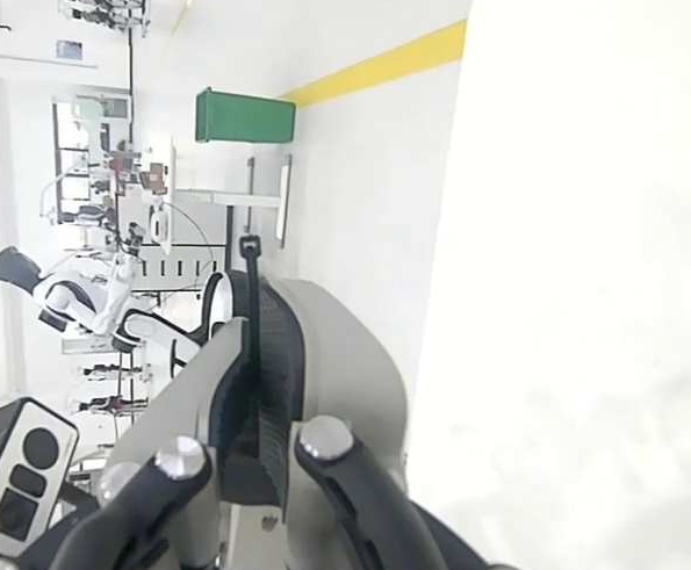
### how far past the spot at (576, 19) is the spot at (253, 53), depth-wise
Report lengths in m.
2.82 m

### Now find how far the spot at (223, 360) is from the spot at (165, 231). Report lengths in m.
2.65 m

### Camera distance of the spot at (165, 231) (m)?
2.58 m

### Which one is deeper in the image, the spot at (326, 257) or the spot at (223, 360)?
the spot at (326, 257)

### Estimate depth: the spot at (7, 372). Report lengths in m.
6.47 m

### Please report the distance between the lens and the spot at (221, 369). Report lengths in m.
0.11 m

